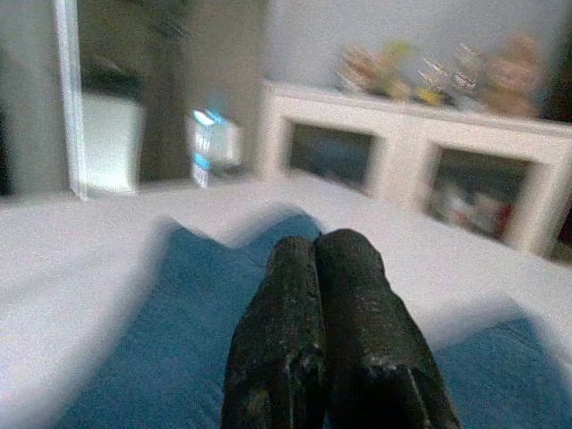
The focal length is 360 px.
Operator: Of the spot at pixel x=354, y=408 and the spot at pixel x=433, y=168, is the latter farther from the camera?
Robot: yes
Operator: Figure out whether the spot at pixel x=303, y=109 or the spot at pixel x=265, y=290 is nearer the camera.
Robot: the spot at pixel x=265, y=290
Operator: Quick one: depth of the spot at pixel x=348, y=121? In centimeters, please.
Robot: approx. 92.7 centimeters
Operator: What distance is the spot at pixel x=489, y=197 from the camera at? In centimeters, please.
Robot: approx. 94.9 centimeters
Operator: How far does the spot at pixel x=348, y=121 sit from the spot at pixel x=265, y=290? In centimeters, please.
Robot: approx. 90.6 centimeters
